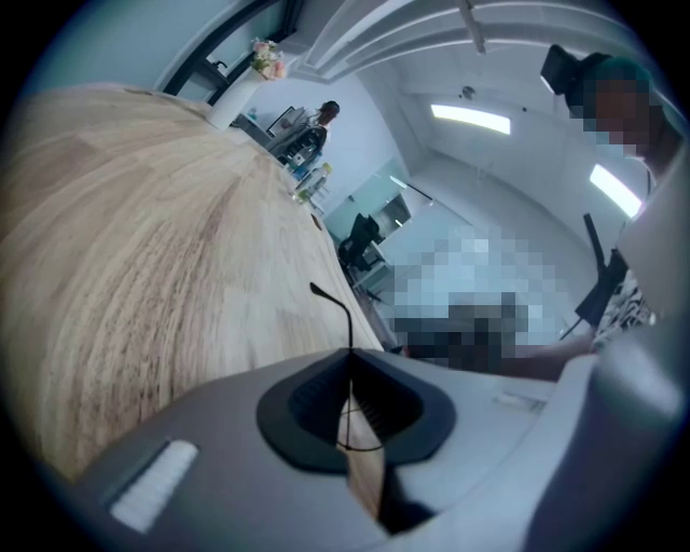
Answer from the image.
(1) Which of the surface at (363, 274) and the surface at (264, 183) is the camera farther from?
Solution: The surface at (363, 274)
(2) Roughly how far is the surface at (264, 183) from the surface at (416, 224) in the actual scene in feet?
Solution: Approximately 12.5 ft
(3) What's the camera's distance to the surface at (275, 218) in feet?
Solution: Approximately 1.0 ft
